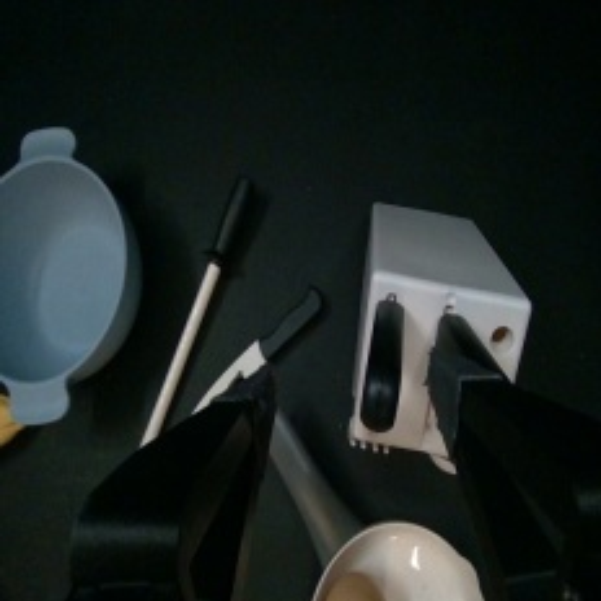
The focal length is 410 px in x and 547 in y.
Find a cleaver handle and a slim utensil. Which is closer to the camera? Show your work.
Cleaver handle: pixel (384, 363), depth ≈ 14.0 cm
Slim utensil: pixel (195, 312), depth ≈ 31.0 cm
Comparison: 14.0 < 31.0
Closer to the camera: cleaver handle
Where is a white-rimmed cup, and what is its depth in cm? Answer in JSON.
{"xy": [395, 599], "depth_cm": 27.7}
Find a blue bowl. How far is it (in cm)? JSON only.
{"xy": [58, 257], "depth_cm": 32.6}
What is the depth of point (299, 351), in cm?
31.3
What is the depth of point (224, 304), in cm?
32.1
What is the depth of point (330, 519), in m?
0.272
